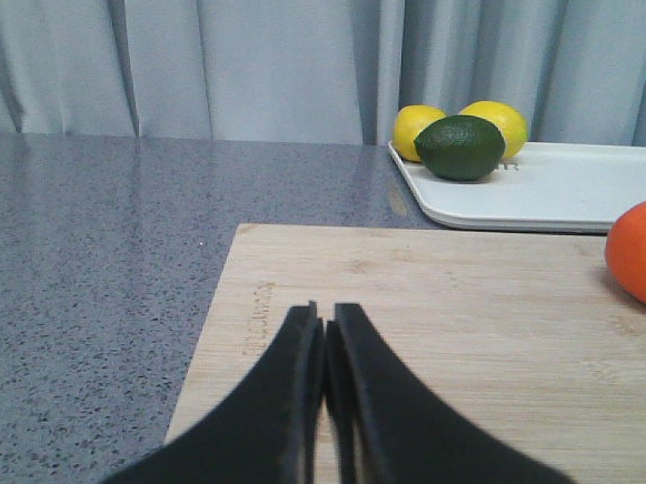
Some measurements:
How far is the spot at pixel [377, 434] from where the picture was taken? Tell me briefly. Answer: The depth of the spot at pixel [377, 434] is 7 centimeters.
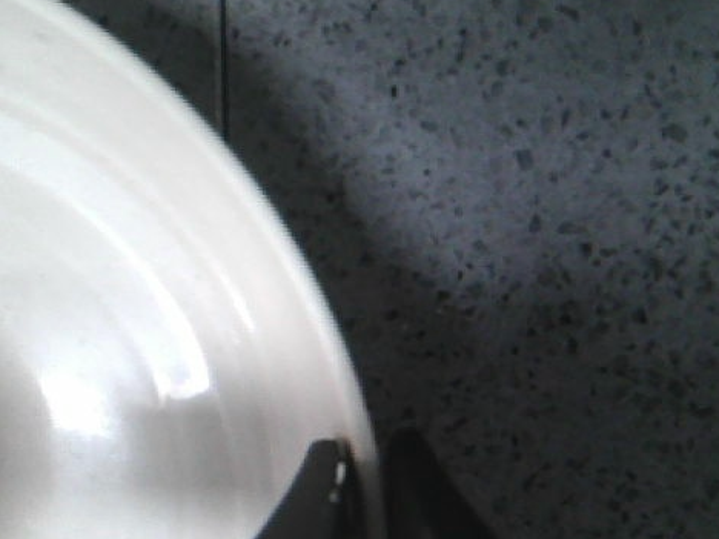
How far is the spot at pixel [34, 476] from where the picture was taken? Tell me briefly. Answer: The depth of the spot at pixel [34, 476] is 14 centimeters.
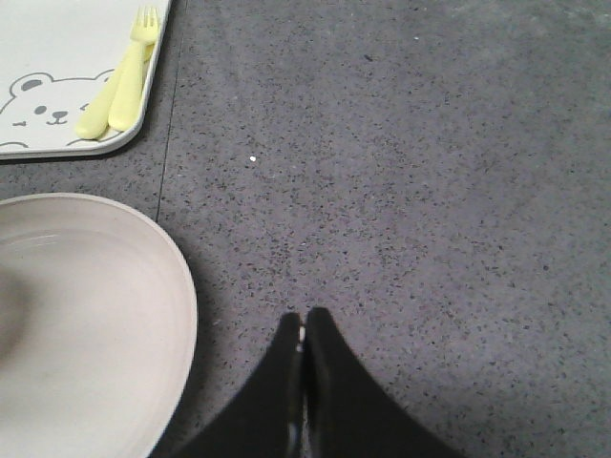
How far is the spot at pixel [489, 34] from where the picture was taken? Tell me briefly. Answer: The depth of the spot at pixel [489, 34] is 44 centimeters.
